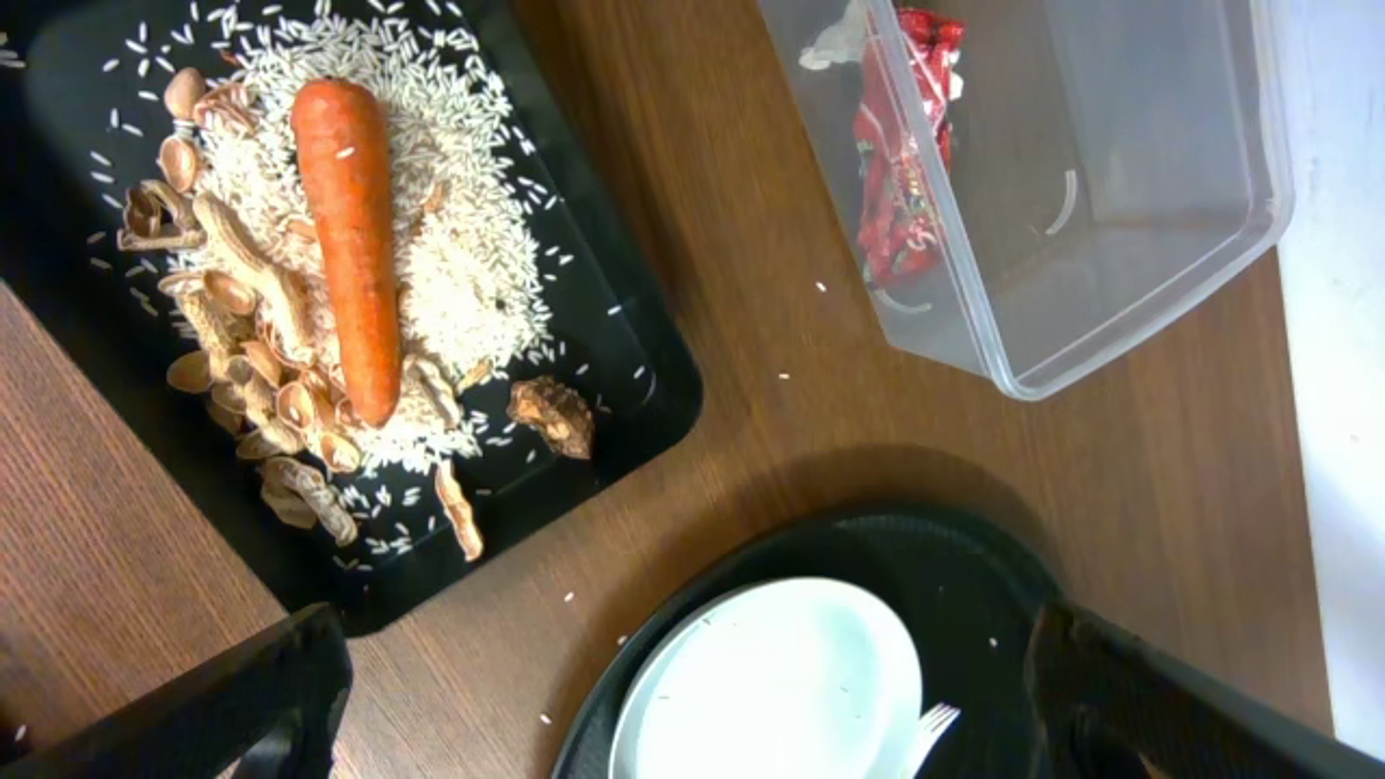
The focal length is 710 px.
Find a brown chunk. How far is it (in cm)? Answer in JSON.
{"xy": [550, 410], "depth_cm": 30.6}
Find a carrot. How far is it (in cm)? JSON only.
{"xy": [338, 115], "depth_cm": 24.9}
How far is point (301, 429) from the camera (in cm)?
28.0
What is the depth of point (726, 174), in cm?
33.5
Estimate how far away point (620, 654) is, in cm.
34.4
